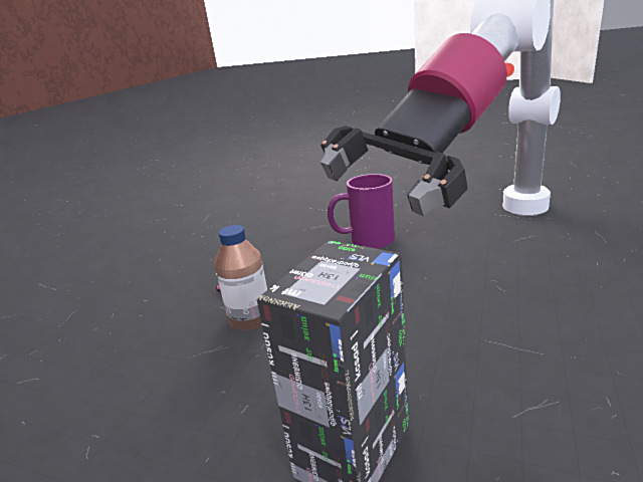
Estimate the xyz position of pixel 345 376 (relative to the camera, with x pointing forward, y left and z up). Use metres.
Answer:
(0.283, -0.015, -0.084)

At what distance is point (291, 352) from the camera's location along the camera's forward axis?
11.90 inches

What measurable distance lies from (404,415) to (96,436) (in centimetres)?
29.5

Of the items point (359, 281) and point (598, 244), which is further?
point (598, 244)

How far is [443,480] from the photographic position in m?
0.357

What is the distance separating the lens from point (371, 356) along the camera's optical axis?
1.027ft

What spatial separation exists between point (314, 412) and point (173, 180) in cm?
101.4

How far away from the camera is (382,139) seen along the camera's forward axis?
41.9 cm

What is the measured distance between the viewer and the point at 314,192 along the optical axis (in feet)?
3.271

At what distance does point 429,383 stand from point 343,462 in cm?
15.7

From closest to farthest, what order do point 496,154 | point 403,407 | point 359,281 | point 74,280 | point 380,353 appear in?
point 359,281 → point 380,353 → point 403,407 → point 74,280 → point 496,154

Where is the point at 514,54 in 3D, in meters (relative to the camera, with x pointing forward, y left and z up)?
(2.181, -0.929, 0.896)

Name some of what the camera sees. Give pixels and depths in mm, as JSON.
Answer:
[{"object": "box", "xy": [339, 362], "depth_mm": 280}, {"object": "bottle", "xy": [240, 278], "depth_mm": 534}, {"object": "mug", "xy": [368, 211], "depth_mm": 698}]

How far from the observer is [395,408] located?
1.216 ft

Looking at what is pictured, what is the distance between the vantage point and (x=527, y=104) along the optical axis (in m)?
0.701

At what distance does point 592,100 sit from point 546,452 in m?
1.473

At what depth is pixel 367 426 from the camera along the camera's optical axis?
32.5cm

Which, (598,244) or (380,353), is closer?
(380,353)
